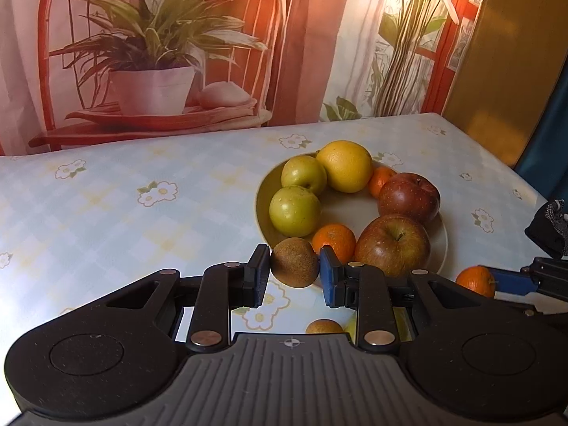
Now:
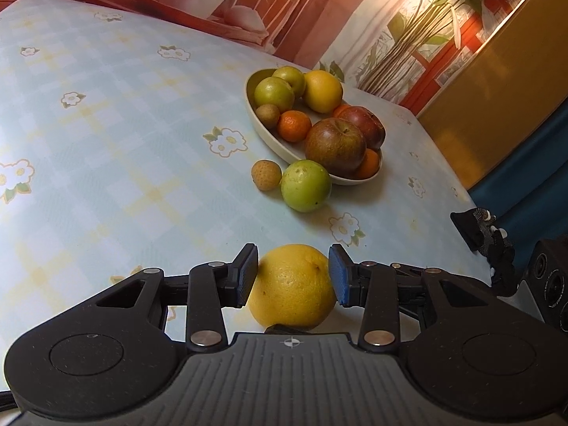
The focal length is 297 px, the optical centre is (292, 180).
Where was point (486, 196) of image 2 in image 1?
[537, 163]
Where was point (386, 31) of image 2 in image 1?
[380, 40]
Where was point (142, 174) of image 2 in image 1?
hidden
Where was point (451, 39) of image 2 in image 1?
[447, 18]
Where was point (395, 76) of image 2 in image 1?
[407, 83]
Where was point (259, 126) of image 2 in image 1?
hidden
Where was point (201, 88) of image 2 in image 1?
[205, 235]
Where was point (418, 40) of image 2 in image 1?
[416, 34]
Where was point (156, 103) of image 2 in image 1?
hidden
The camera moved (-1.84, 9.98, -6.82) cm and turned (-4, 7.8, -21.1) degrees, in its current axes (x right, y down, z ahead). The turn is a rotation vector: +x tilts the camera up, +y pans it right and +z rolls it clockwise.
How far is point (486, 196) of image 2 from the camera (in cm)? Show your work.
Match in image 1: (537, 163)
Lens distortion: too large to triangulate
Depth by eye: about 80.6 cm
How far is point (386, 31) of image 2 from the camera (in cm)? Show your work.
Match in image 1: (380, 40)
Lens distortion: too large to triangulate
Depth by eye: about 59.9 cm
